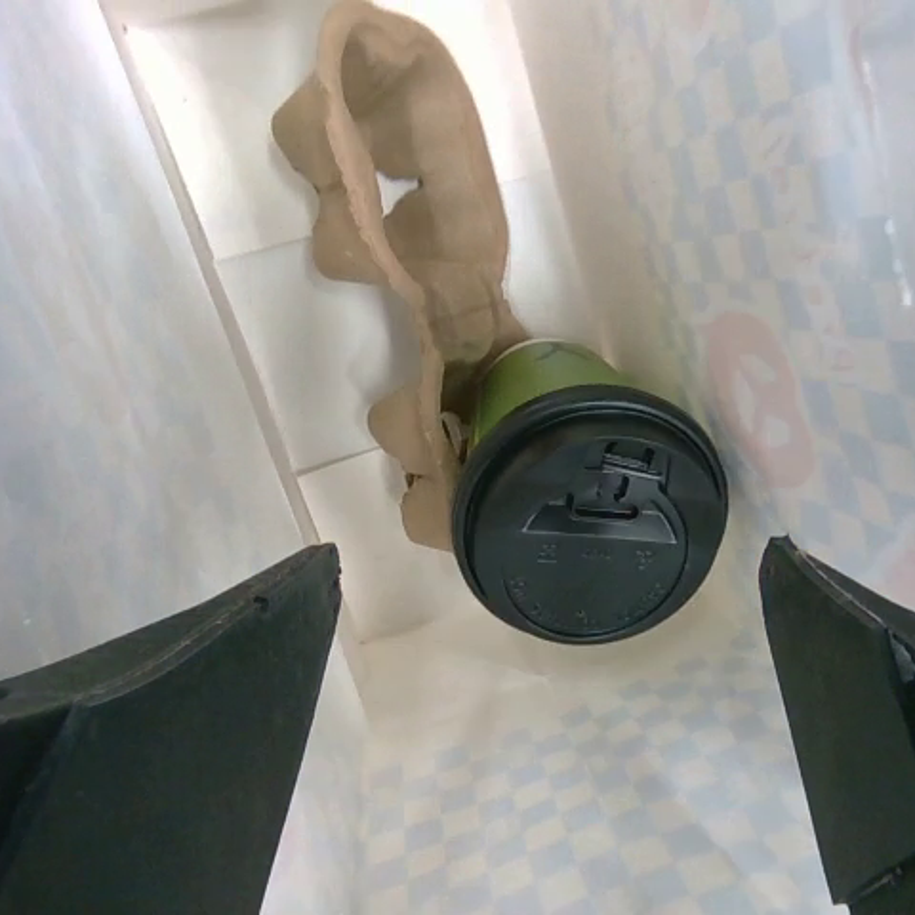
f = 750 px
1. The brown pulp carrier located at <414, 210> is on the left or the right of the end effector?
left
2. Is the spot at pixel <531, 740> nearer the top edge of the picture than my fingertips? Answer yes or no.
no
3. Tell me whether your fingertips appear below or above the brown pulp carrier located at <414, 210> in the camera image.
below
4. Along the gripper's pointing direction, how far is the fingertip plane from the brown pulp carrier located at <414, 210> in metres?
0.183
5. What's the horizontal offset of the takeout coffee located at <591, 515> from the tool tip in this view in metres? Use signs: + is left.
-0.012
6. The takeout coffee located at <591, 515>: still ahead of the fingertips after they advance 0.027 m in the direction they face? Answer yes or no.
yes
